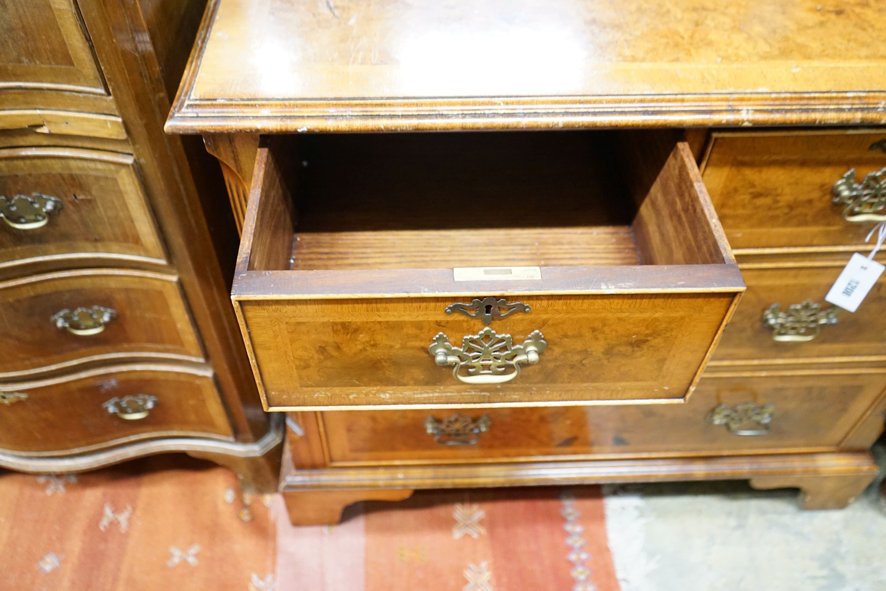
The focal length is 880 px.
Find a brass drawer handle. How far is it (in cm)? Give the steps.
Pixel: (487, 355)
Endpoints: (433, 357), (544, 349)
Apparent span = sqrt((544 - 433)^2 + (357 - 349)^2) = 111 px
Real span: about 9.9 cm
Depth = focal length * real span / apparent span = 880 * 9.9 / 111 = 78.5 cm
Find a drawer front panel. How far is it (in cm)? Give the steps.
Pixel: (411, 371)
Endpoints: (255, 353), (712, 339)
Apparent span = sqrt((712 - 255)^2 + (353 - 339)^2) = 457 px
Real span: about 40.5 cm
Depth = focal length * real span / apparent span = 880 * 40.5 / 457 = 78.0 cm
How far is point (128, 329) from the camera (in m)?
1.040
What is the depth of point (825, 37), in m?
0.854
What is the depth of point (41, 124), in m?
0.836
